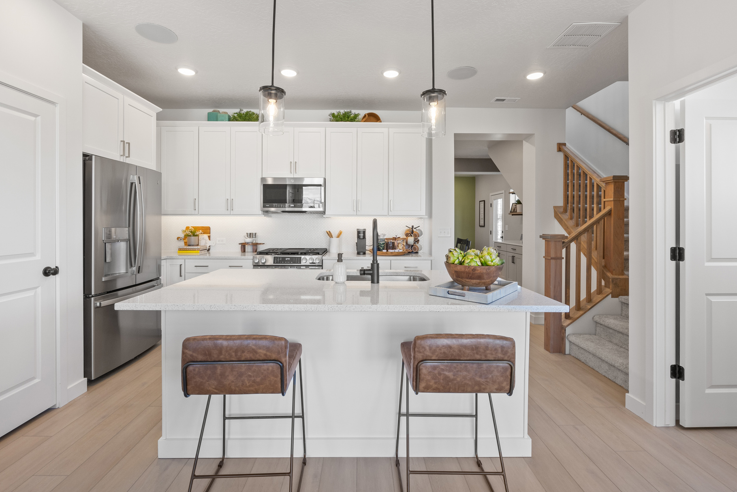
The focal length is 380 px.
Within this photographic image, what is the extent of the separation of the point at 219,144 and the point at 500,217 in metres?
6.12

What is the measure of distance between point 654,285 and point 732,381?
0.72 m

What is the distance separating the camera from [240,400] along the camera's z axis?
2.09m

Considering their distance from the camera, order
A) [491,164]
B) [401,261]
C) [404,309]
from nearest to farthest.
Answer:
[404,309], [401,261], [491,164]

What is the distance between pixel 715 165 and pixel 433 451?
7.67ft

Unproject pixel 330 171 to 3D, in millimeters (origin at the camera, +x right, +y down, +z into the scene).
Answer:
(-442, -883, 4513)

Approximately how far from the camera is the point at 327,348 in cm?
206

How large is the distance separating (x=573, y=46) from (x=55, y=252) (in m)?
4.14

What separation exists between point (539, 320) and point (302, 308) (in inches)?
161

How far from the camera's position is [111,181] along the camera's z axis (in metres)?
3.09

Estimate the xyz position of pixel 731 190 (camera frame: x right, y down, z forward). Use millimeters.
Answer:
(2169, -330, 2234)

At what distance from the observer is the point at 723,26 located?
188cm

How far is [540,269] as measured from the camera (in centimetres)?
468

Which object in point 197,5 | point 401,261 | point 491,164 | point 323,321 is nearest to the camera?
point 323,321

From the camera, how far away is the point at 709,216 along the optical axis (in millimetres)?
2244

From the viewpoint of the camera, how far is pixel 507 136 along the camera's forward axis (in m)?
4.90

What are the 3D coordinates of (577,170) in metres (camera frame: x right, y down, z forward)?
(2.45, -0.88, 4.40)

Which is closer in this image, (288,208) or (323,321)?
(323,321)

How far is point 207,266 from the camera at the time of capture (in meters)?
4.33

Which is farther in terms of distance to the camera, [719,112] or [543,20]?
[543,20]

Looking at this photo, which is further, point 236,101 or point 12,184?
point 236,101

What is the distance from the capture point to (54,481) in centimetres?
191

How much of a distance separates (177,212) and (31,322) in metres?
2.23
